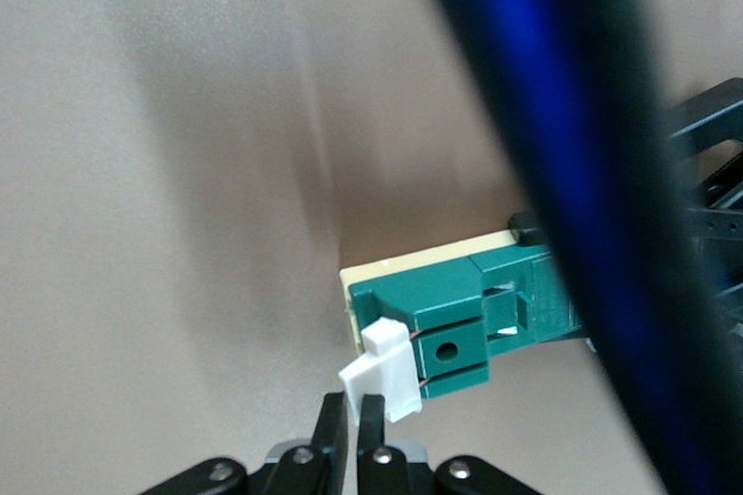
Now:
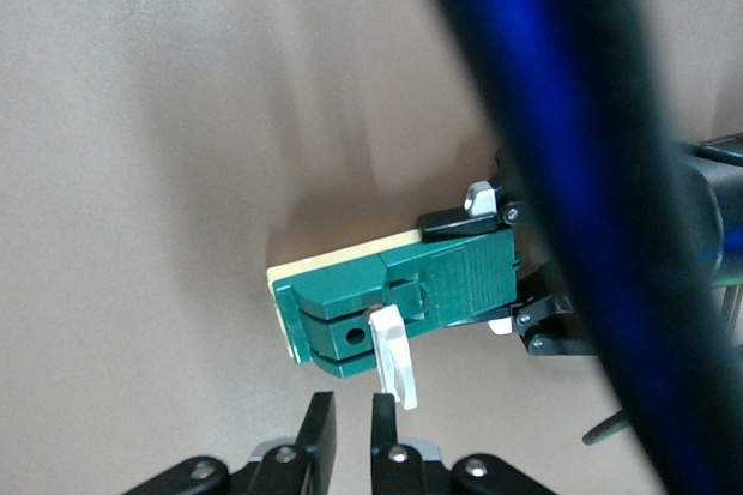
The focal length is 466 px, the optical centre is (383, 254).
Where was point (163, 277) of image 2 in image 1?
[227, 275]
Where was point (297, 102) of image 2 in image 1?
[386, 80]
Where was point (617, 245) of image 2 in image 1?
moved
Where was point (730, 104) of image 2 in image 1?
out of view
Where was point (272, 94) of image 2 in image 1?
[359, 70]
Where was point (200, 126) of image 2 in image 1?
[277, 105]
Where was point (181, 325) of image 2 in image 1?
[243, 329]
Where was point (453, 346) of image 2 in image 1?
[536, 363]
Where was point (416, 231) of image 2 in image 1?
[509, 232]
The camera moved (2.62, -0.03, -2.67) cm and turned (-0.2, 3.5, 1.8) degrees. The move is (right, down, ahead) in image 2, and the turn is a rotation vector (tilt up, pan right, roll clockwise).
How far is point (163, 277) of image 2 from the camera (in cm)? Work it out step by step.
Same point in image 1: (227, 275)
Lens distortion: small
With the camera's turn undone = (227, 275) rotated by (0.2, -3.5, -1.8) degrees = (195, 279)
Disparity in x = 195 - 163 = 32 px
Pixels from centre = 195 - 383 = -188 px
Depth = (focal length · move right - pixels from centre · move ahead) / disparity = (466 · 2.62 - (-188) · (-2.67)) / 32 = (1220.92 - 501.96) / 32 = 718.96 / 32 = 22.5 cm
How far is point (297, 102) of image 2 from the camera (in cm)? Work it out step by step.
Same point in image 1: (386, 80)
Lens distortion: small
With the camera's turn undone = (386, 80) rotated by (0.2, -3.5, -1.8) degrees = (352, 78)
Disparity in x = 352 - 297 = 55 px
Pixels from centre = 352 - 383 = -31 px
Depth = (focal length · move right - pixels from centre · move ahead) / disparity = (466 · 2.62 - (-31) · (-2.67)) / 55 = (1220.92 - 82.77) / 55 = 1138.15 / 55 = 20.7 cm
